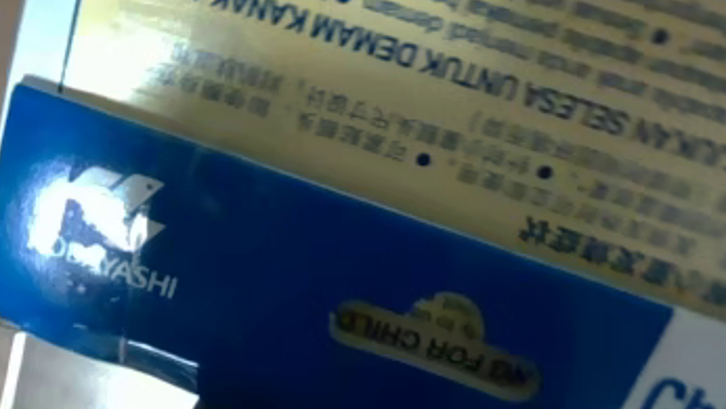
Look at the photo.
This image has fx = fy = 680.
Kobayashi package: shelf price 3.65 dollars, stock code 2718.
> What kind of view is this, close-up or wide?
A close-up of printed packaging
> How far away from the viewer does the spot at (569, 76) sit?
7.3 centimetres
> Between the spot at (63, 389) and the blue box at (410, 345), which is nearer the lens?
the blue box at (410, 345)
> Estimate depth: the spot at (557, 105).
7.4 centimetres
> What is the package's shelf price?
3.65 dollars
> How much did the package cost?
I can't tell its price from the photo.
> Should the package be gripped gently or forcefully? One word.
Gently
